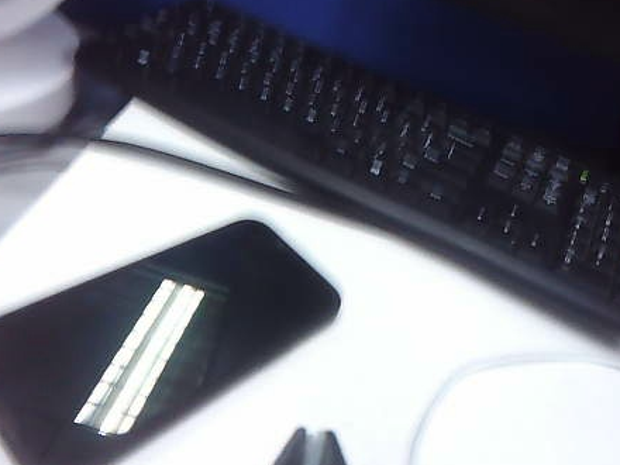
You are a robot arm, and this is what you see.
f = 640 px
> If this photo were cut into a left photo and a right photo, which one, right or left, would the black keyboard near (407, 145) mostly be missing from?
left
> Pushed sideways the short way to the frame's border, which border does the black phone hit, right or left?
left
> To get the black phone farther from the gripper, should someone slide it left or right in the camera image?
left
